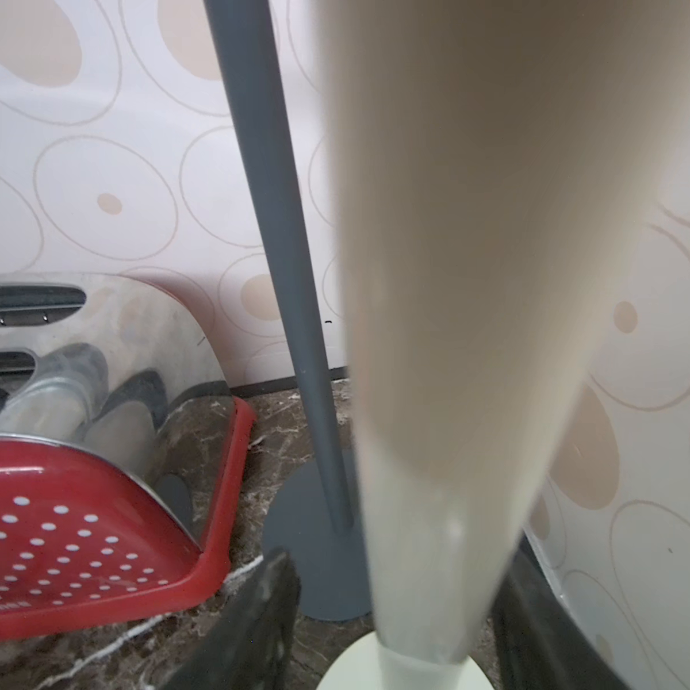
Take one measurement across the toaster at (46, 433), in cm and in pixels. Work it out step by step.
Real span ≈ 23.5 cm
Edges: (41, 275), (53, 632)
Apparent span = √((53 − 41)² + (632 − 275)²) = 357 px
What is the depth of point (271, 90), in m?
0.127
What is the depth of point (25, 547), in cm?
21.3
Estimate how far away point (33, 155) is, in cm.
30.2
